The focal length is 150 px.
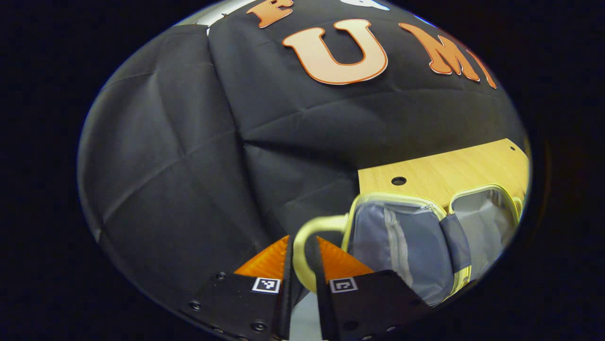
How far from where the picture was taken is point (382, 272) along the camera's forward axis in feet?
0.202

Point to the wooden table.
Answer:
(453,170)

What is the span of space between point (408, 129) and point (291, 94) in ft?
1.571

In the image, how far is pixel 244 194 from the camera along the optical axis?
1.657 ft

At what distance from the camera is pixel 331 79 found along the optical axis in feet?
1.440

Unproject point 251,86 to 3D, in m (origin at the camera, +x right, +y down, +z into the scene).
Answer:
(-0.201, -0.391, 0.482)

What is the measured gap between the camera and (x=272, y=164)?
1.954 ft

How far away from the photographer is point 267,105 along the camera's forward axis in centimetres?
52.2

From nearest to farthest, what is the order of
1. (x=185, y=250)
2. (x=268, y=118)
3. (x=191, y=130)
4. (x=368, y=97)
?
(x=185, y=250), (x=191, y=130), (x=368, y=97), (x=268, y=118)

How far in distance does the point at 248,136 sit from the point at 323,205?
0.445m

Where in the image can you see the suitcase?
[406,242]

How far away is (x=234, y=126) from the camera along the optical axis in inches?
20.80

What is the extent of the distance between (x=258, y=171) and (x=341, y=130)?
374 millimetres

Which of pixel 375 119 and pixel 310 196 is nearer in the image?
pixel 375 119

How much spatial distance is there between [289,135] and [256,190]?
0.280 m

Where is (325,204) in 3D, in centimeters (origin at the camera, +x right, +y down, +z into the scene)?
(9.7, 14.9, 62.6)

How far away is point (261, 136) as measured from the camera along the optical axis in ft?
1.852

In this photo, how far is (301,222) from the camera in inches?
23.91

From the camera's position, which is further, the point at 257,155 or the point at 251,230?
the point at 257,155
